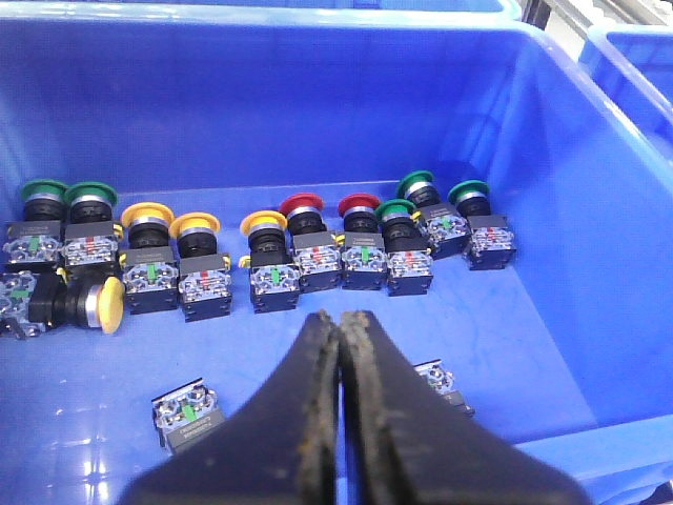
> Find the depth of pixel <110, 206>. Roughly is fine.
About 41 centimeters.
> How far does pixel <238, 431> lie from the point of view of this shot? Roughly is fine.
About 7 centimeters.
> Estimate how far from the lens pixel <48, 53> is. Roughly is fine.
About 34 centimeters.
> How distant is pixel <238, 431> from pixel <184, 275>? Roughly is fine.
About 32 centimeters.
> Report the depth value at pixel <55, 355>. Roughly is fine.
About 35 centimeters.
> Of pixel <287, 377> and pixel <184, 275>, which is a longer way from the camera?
Pixel <184, 275>.
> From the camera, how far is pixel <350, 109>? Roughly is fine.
About 43 centimeters.
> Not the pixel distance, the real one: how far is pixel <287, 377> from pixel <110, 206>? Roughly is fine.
About 36 centimeters.
